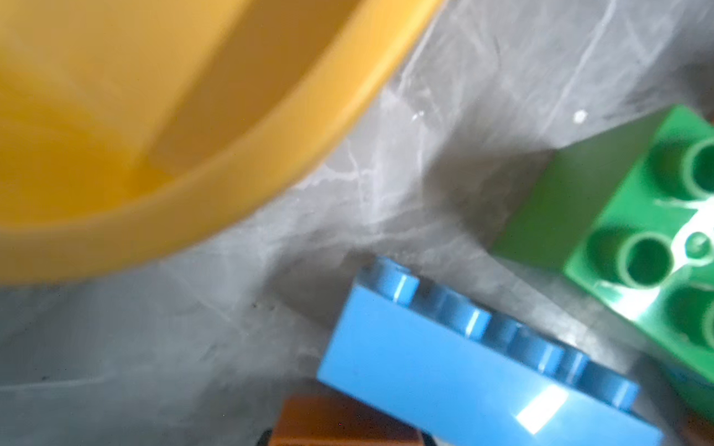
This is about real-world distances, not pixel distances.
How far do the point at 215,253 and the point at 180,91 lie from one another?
0.04 meters

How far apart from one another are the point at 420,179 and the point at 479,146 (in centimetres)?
1.8

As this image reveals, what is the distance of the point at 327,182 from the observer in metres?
0.10

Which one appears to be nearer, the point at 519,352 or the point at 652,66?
the point at 519,352

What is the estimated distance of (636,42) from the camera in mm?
98

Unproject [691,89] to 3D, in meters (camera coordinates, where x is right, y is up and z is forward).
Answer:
(0.085, 0.031, 0.097)

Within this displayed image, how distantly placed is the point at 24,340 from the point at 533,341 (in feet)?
0.45

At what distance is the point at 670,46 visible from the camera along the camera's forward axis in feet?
0.32

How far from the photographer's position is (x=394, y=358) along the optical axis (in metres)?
0.07

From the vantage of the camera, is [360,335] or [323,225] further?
[323,225]

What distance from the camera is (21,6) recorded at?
0.331 ft

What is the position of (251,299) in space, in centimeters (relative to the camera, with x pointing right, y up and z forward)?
(-3.0, -2.0, 10.3)

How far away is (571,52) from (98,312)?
0.480 feet

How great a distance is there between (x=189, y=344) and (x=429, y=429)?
7.0 cm

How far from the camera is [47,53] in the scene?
0.10m

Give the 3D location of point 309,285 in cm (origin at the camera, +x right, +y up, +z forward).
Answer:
(-1.3, -1.6, 10.2)

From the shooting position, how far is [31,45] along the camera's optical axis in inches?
3.95

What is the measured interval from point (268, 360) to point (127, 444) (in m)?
0.05

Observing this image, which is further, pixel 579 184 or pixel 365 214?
pixel 365 214

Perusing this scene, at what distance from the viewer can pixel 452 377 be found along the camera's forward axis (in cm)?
7.1

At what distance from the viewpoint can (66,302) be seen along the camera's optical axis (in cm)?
10.6
